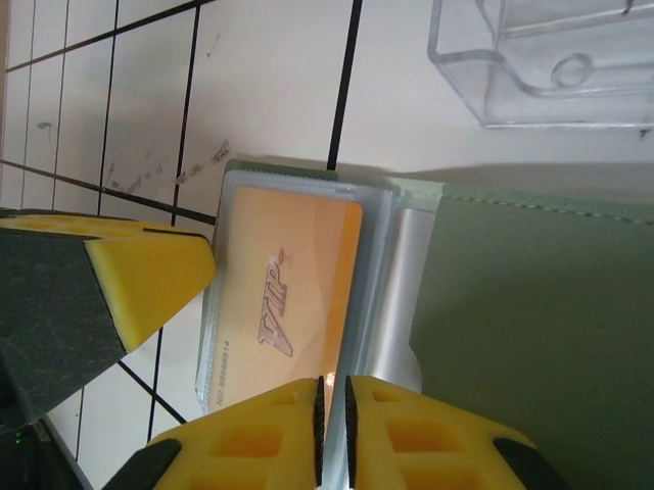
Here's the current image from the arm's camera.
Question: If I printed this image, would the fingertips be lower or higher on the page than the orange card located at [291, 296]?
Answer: lower

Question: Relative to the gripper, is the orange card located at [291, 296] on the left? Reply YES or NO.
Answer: YES

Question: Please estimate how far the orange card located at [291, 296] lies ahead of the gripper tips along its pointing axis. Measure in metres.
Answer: 0.038 metres

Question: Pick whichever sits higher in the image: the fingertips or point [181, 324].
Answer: point [181, 324]

